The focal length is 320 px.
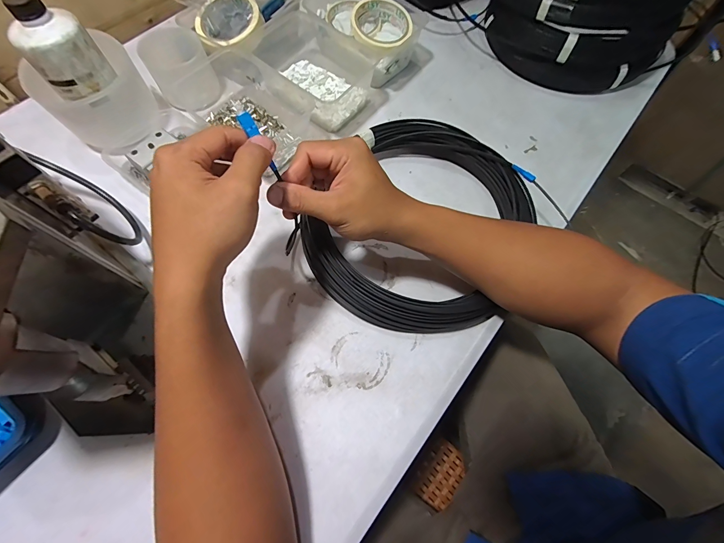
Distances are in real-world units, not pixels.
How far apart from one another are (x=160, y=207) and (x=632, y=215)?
172.1 cm

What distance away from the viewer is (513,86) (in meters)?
0.528

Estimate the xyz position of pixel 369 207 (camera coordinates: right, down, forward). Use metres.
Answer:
(0.006, -0.055, 0.283)

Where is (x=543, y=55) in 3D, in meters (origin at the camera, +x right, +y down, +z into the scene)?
(0.280, -0.334, 0.503)

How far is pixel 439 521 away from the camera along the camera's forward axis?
0.421 meters

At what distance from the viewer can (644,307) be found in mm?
295

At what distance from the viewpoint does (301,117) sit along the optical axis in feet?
1.604

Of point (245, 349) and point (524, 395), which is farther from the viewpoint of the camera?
point (524, 395)

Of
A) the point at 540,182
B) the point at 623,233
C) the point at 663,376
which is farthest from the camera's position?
the point at 623,233

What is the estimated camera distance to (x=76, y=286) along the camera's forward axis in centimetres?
29.7

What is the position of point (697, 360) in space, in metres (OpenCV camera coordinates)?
(0.248, 0.066, 0.240)

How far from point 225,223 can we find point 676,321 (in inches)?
14.11

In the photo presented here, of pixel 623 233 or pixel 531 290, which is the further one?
pixel 623 233

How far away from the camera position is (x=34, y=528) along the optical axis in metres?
0.297

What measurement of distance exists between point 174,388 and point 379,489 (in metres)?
0.218

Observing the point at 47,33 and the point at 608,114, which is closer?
the point at 47,33

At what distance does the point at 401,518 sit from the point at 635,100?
28.08 inches

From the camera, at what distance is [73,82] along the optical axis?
0.383m

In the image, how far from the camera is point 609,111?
50.9 cm

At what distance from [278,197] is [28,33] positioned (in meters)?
0.346

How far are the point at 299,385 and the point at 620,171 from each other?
172.6 cm

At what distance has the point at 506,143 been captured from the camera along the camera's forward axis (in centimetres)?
49.0

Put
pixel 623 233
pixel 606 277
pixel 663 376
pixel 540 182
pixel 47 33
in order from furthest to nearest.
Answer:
pixel 623 233
pixel 540 182
pixel 47 33
pixel 606 277
pixel 663 376
